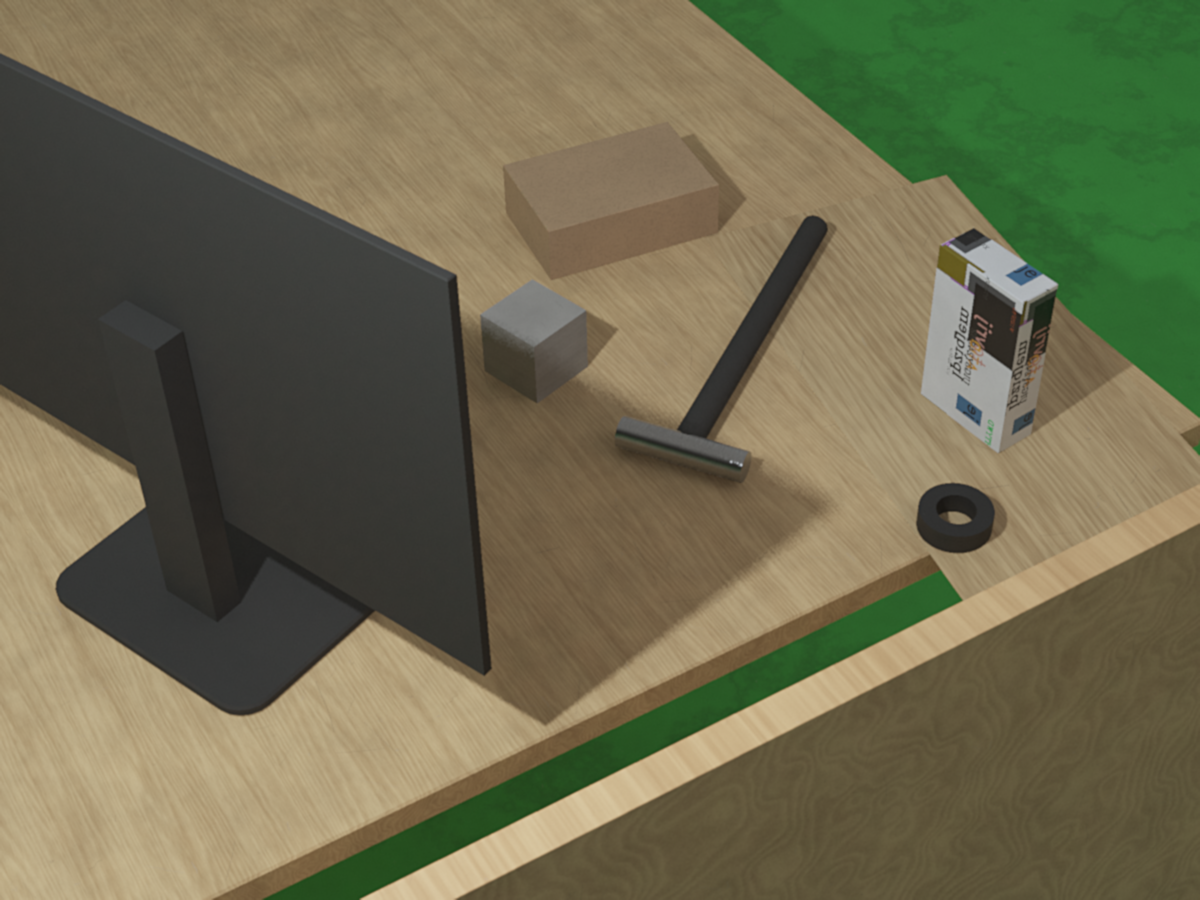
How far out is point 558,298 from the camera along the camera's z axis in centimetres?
166.7

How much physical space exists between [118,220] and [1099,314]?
176.0 cm

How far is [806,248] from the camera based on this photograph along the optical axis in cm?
177.5

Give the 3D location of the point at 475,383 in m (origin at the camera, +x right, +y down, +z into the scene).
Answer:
(-0.107, -0.057, 1.686)

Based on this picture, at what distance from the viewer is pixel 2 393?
168.8cm

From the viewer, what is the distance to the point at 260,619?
1481 millimetres

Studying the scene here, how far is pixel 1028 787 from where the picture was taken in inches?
40.62

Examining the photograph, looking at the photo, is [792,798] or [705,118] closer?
[792,798]

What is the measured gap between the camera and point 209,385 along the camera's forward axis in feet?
4.364

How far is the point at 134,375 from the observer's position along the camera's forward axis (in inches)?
52.43

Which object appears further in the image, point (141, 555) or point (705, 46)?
point (705, 46)

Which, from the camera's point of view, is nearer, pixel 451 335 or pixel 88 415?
pixel 451 335

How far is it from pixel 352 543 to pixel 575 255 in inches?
20.77

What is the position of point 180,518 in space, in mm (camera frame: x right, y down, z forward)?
(-303, 49, 1416)

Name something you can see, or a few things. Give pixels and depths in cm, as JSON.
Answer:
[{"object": "cube", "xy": [534, 340], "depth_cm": 162.8}, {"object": "monitor", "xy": [236, 400], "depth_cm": 131.8}]

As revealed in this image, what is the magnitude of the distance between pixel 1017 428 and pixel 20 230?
2.605ft

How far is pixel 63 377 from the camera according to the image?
4.812 ft

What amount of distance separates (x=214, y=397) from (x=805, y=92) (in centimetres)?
196.8
